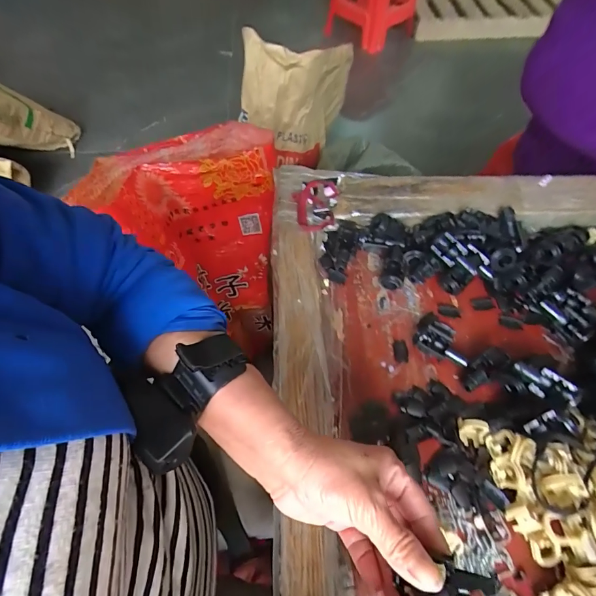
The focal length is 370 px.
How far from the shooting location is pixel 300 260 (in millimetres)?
416

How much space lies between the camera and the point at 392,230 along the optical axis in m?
0.427

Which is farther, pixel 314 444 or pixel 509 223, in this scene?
pixel 509 223

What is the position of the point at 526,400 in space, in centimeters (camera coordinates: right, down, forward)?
(20.7, 9.3, 33.3)

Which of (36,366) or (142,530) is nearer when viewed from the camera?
(36,366)

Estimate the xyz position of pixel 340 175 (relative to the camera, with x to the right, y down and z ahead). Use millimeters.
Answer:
(55, -159, 477)

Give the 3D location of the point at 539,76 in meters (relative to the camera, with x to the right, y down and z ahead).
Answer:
(0.353, -0.324, 0.538)

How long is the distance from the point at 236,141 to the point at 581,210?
557 mm

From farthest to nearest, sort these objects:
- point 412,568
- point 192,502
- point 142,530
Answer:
point 192,502 → point 142,530 → point 412,568

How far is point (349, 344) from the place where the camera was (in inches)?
15.20

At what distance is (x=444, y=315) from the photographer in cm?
40.2

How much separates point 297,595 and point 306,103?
0.905 meters

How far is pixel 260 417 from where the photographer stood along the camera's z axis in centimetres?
23.0

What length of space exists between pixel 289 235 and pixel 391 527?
0.989ft

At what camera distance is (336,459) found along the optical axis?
22.3cm

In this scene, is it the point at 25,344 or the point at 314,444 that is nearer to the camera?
the point at 25,344

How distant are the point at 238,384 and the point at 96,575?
115 millimetres

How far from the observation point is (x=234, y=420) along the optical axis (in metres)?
0.235

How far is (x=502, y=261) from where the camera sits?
1.334ft

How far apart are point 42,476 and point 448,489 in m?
0.295

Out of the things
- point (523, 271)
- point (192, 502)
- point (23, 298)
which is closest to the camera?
point (23, 298)

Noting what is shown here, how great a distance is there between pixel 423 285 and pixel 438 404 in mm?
135

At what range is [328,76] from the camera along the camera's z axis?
0.881m
